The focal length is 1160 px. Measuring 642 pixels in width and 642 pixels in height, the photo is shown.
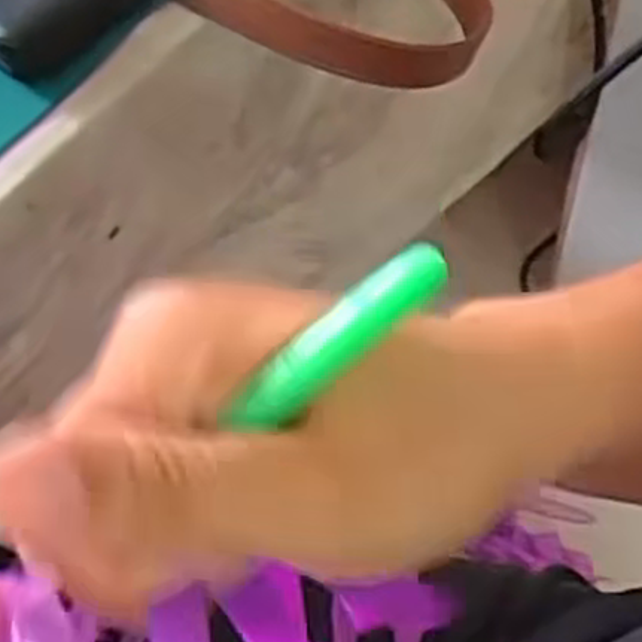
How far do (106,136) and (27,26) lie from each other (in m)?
0.050

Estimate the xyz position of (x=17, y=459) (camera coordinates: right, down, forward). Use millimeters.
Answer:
(-49, 22, 188)

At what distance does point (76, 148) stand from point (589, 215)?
656 mm

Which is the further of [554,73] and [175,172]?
[554,73]

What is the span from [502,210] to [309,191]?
0.597 m

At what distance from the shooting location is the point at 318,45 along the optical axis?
0.433 meters

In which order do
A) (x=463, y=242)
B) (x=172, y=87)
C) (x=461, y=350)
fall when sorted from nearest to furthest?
(x=461, y=350) → (x=172, y=87) → (x=463, y=242)

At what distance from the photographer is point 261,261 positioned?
68.7 cm

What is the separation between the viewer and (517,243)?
4.205 ft

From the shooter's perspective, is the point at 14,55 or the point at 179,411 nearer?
the point at 179,411

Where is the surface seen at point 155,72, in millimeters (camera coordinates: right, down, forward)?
(-65, -98, 450)

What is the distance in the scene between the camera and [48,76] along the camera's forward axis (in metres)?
0.429

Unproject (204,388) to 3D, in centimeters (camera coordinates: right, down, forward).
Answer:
(-2.1, 1.2, 20.8)

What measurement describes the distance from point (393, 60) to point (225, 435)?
0.866 ft

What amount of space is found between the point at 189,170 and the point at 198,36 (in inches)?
2.46

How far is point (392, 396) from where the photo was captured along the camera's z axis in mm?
217

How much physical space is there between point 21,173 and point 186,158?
9.5 centimetres

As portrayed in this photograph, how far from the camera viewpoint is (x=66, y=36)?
1.399 feet

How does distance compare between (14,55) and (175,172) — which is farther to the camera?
(175,172)

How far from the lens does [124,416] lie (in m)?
0.205

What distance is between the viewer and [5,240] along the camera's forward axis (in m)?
0.412

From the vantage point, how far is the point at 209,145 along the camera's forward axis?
50.2 centimetres

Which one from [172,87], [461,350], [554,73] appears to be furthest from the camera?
[554,73]
